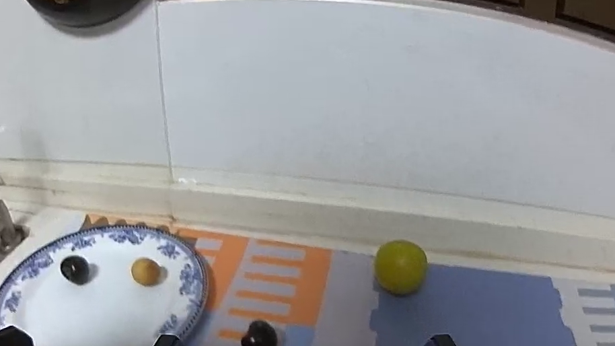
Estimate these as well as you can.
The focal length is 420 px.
> How wide does the green fruit at pixel (400, 264) measure?
1.8 inches
> Which is nearest the camera out of the green fruit at pixel (400, 264) and the dark round fruit at pixel (262, 336)?
the dark round fruit
> Not the pixel distance, the real one: how far is the green fruit at pixel (400, 264) from the dark round fruit at pixel (262, 336)?
5.3 inches
